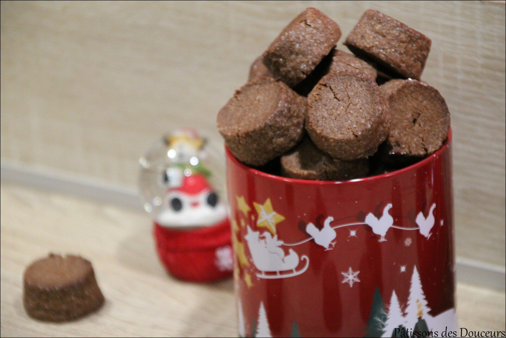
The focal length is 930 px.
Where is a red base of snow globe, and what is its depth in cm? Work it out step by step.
Position in the image: (196, 251)
Endpoints: (156, 245), (231, 257)
Size in pixels = sqrt((231 - 156)^2 + (257 - 245)^2) = 76 px
Physical size ≈ 3.5 cm
Distance from the camera = focal length * physical size / size in pixels = 930 * 3.5 / 76 = 42.8 cm
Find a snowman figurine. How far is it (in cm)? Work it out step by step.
Position in the image: (188, 207)
Endpoints: (171, 134), (204, 281)
Size in pixels = sqrt((204 - 171)^2 + (281 - 134)^2) = 151 px
Physical size ≈ 7.1 cm
Distance from the camera = focal length * physical size / size in pixels = 930 * 7.1 / 151 = 43.7 cm
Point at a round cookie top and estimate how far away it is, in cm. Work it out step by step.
Position in the image: (346, 116)
Endpoints: (336, 72), (358, 157)
Size in pixels = sqrt((358 - 336)^2 + (157 - 72)^2) = 88 px
Physical size ≈ 3.0 cm
Distance from the camera = focal length * physical size / size in pixels = 930 * 3.0 / 88 = 31.7 cm
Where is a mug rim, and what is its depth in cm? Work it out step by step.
Position in the image: (348, 181)
Endpoints: (235, 164), (447, 147)
Size in pixels = sqrt((447 - 235)^2 + (164 - 147)^2) = 213 px
Physical size ≈ 7.4 cm
Distance from the camera = focal length * physical size / size in pixels = 930 * 7.4 / 213 = 32.3 cm
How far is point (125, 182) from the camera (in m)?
0.518
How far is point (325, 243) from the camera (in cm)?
32.5
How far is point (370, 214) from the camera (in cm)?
32.0
